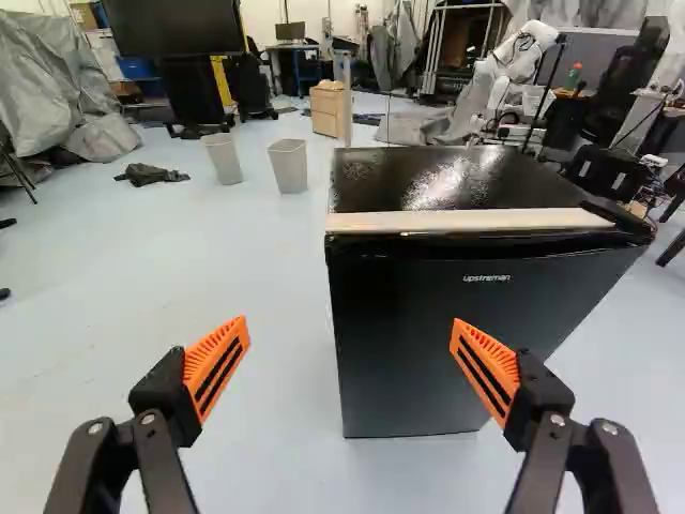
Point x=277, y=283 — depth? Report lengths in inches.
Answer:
56.9 in from the camera.
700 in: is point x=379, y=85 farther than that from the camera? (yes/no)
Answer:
No
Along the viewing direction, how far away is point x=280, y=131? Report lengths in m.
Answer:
About 4.017 m.
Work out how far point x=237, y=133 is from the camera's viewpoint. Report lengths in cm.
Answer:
I'd say 391.7 cm.
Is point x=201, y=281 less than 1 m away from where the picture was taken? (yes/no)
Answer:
No
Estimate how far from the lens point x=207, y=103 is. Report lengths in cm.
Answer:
Estimated at 357.4 cm.
